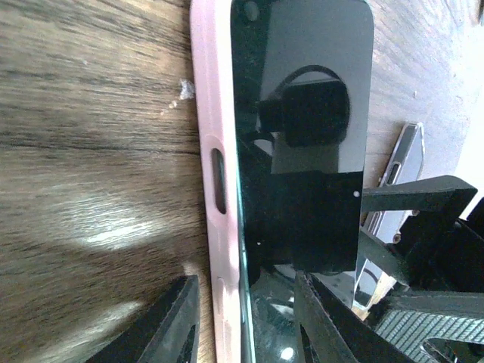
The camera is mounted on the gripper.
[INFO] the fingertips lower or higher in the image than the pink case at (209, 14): Lower
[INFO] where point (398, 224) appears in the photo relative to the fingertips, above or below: Above
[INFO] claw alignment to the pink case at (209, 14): Left 0.9 cm; up 7.9 cm
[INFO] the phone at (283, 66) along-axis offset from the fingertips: 1.4 cm
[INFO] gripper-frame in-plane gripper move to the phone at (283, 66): Right 1.0 cm; up 6.7 cm
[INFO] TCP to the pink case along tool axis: 0.9 cm
